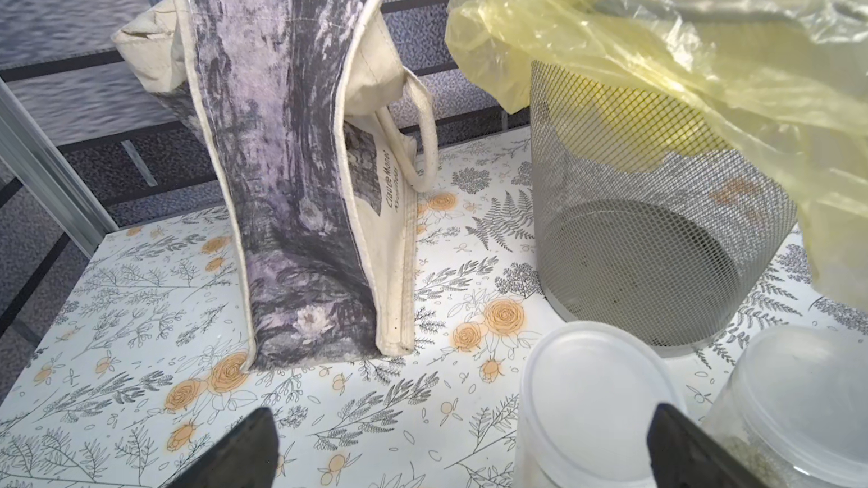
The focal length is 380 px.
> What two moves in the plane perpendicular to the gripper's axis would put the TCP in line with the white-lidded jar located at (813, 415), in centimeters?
16.0 centimeters to the right, then 6.7 centimeters down
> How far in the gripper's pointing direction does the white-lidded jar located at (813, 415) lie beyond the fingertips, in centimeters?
4.9 centimeters
